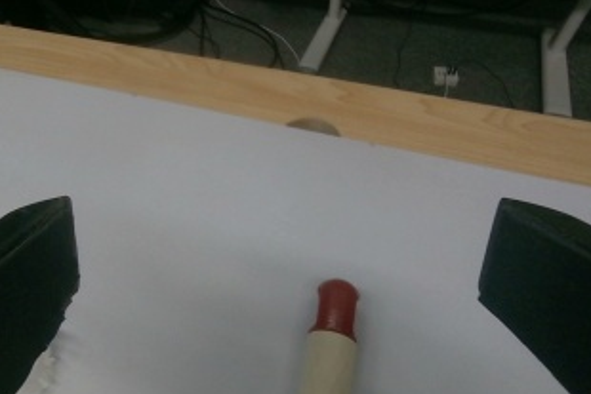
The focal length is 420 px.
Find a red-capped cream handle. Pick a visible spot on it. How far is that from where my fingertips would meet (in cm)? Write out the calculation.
Where the fingertips would meet: pixel (268, 214), depth ≈ 11.2 cm
Red-capped cream handle: pixel (325, 393), depth ≈ 18.1 cm
Ahead = object depth − fingertip depth = 18.1 − 11.2 = 6.9 cm
Right of the fingertips ≈ 3.0 cm
Down from the fingertips ≈ 8.3 cm
Total distance = √(ahead² + right² + down²) = √(6.9² + 3.0² + 8.3²) = 11.2 cm
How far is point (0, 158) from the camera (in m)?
0.31
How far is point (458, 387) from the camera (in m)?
0.20
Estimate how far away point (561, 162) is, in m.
0.31
